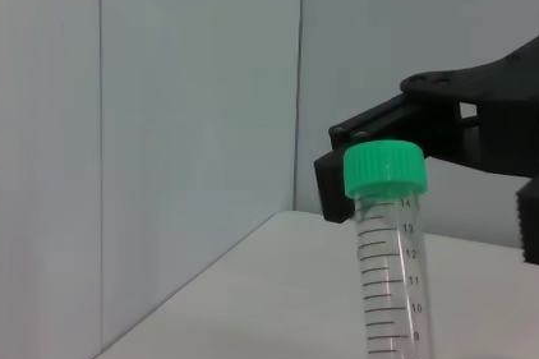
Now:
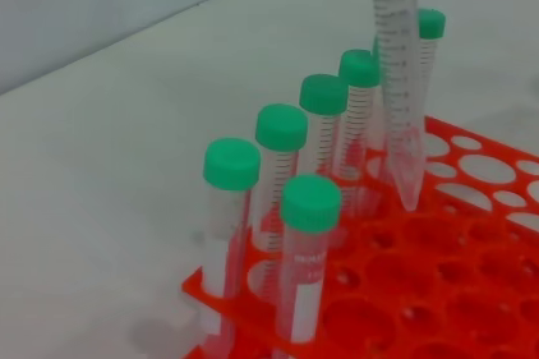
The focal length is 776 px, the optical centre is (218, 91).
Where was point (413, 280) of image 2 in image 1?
out of view
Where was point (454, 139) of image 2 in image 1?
out of view
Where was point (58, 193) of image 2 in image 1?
out of view
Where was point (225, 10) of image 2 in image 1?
out of view
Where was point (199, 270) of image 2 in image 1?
out of view
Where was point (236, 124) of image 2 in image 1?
out of view
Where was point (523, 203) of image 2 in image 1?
out of view
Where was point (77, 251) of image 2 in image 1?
out of view
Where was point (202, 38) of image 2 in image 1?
out of view
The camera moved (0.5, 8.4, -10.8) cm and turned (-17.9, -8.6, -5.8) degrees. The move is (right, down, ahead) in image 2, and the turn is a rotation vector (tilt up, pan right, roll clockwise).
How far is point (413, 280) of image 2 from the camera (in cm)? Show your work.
In image 1: out of view, so can't triangulate
Depth ~ 33.1 cm
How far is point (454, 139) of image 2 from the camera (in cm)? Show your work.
In image 1: out of view, so can't triangulate
Depth ~ 43.4 cm
